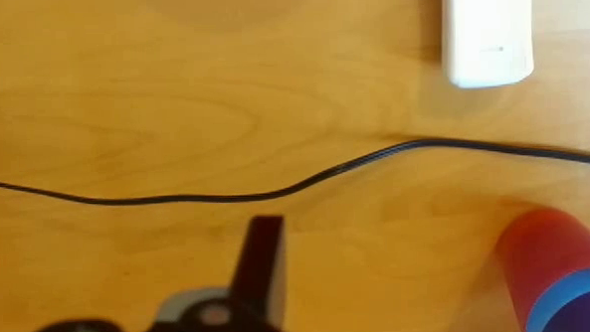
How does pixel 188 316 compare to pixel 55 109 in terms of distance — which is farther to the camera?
pixel 55 109

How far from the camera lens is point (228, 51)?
41.6 cm

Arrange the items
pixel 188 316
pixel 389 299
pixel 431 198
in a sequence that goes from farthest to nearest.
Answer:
pixel 389 299
pixel 431 198
pixel 188 316

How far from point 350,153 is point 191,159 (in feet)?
0.316

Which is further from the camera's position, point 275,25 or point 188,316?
point 275,25

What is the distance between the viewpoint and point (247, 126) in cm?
43.7

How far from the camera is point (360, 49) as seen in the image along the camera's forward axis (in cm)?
41.8

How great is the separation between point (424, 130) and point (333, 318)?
152mm

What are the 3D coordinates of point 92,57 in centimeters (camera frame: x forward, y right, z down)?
(41.5, -11.2, -6.1)

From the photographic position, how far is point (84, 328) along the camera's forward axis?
0.109m

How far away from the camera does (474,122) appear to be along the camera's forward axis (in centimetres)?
44.1

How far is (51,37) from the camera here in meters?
0.409

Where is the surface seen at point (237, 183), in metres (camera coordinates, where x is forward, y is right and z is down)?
(0.453, -0.035, 0.011)

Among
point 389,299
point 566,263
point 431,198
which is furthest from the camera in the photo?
point 389,299

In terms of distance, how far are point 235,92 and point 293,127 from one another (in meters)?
0.040

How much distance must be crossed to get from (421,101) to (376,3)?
66mm

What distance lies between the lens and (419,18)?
0.411m

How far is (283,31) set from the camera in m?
0.412

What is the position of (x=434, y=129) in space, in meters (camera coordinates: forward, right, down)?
(0.442, 0.085, -0.022)

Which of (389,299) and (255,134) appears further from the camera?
(389,299)

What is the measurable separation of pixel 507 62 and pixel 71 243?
0.287m

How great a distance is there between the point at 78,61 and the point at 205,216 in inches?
4.74

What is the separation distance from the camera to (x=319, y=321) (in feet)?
1.657
